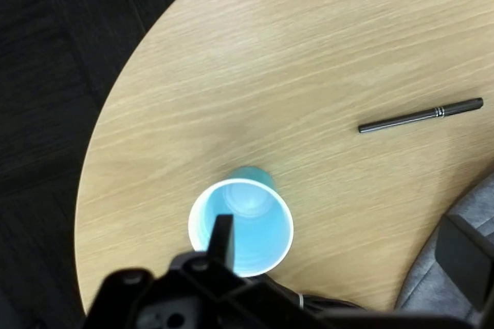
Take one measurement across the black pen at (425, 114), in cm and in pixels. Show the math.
Physical size ≈ 13.6 cm
Edge pixels: (358, 130), (483, 102)
Size in pixels = √((483 − 358)² + (130 − 102)²) = 128 px
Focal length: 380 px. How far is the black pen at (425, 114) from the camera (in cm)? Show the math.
Distance from the camera = focal length × physical size ÷ size in pixels = 380 × 13.6 ÷ 128 = 40.4 cm
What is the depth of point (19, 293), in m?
1.408
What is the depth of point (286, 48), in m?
0.406
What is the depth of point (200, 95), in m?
0.422
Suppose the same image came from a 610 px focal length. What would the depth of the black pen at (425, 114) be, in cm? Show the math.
Distance from the camera = focal length × physical size ÷ size in pixels = 610 × 13.6 ÷ 128 = 64.8 cm
